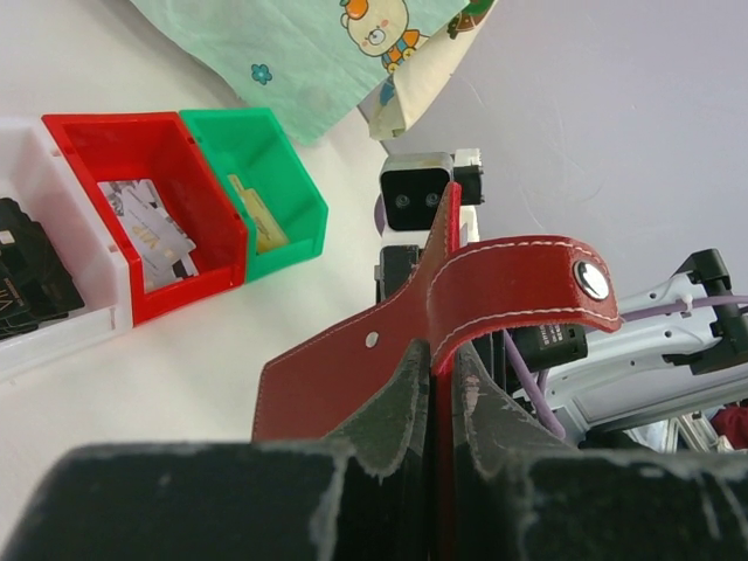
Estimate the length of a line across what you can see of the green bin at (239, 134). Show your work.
Physical size ≈ 18.1 cm
Edges: (233, 109), (294, 263)
Size in pixels = √((294 - 233)² + (263 - 109)²) = 166 px
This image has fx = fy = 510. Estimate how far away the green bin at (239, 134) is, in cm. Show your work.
Depth = focal length · physical size / size in pixels = 510 · 18.1 / 166 = 55.6 cm
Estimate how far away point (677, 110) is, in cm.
73.5
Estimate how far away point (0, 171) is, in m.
0.42
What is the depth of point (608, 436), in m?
0.95
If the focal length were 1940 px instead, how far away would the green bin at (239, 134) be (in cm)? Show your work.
Depth = focal length · physical size / size in pixels = 1940 · 18.1 / 166 = 211.5 cm
